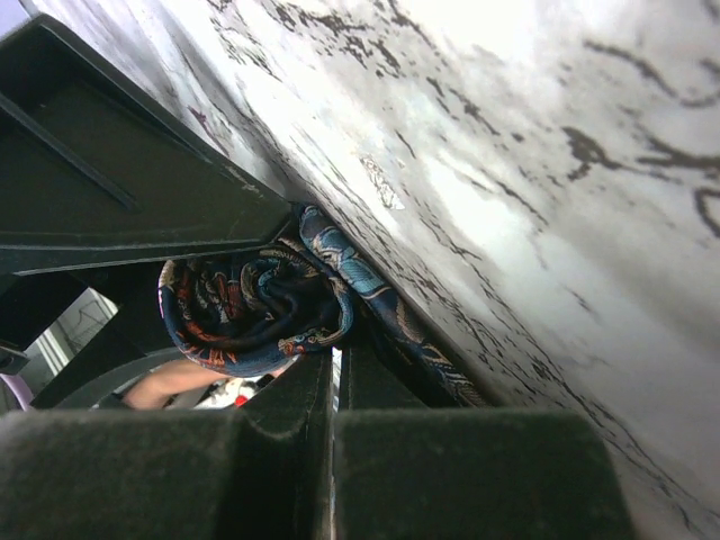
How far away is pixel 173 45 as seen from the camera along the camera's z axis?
13.4 centimetres

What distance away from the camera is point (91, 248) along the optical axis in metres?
0.101

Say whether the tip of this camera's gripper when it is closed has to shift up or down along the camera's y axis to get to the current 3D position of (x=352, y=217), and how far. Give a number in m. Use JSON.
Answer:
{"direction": "up", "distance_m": 0.032}

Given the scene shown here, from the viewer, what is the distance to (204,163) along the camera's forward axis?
4.44 inches

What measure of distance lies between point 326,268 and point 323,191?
0.073ft

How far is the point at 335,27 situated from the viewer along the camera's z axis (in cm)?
6.3

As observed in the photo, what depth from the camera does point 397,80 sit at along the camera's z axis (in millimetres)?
59

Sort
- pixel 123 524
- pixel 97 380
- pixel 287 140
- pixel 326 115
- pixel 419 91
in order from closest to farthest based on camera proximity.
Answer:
pixel 123 524 < pixel 419 91 < pixel 326 115 < pixel 287 140 < pixel 97 380

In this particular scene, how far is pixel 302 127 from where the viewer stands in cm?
9.4

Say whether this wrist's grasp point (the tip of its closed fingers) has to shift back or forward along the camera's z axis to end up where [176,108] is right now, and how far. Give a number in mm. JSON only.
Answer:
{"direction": "forward", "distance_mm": 39}

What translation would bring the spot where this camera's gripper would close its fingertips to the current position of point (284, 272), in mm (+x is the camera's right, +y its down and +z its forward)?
(-17, -19, -20)

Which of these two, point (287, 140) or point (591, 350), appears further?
point (287, 140)

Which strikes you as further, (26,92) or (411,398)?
(26,92)

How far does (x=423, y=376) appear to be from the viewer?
111 millimetres

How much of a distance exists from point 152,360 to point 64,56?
0.113m

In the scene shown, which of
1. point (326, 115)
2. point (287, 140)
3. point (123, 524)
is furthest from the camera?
point (287, 140)

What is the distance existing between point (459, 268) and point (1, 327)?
184mm

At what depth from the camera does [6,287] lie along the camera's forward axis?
164 millimetres

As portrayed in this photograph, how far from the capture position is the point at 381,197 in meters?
0.084

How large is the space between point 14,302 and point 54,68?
3.96 inches

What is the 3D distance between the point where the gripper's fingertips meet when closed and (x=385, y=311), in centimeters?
4.4

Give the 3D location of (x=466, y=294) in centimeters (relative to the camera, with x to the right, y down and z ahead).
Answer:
(1.9, 0.4, 8.0)

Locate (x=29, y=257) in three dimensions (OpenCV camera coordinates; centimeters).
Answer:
(-7.7, -0.4, 10.1)

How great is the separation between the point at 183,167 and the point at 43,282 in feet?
0.351

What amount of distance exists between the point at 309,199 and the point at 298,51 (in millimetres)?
47

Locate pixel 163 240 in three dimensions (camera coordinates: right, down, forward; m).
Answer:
(-0.047, -0.008, 0.103)
